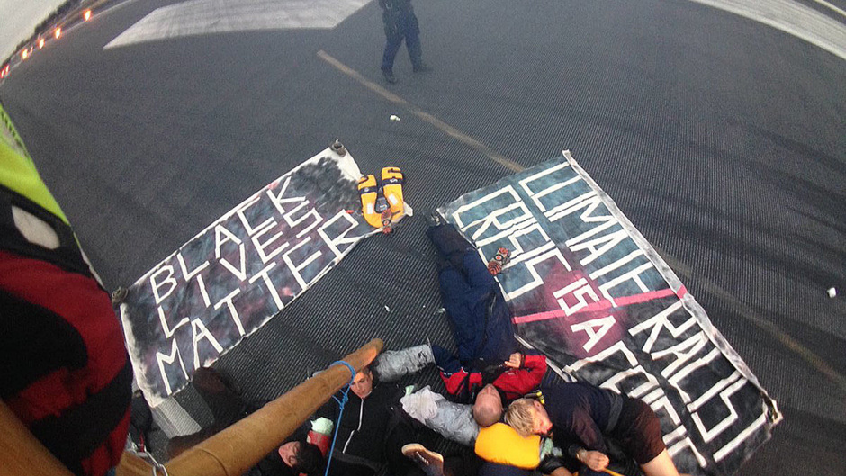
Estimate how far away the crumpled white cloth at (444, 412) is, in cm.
164.3
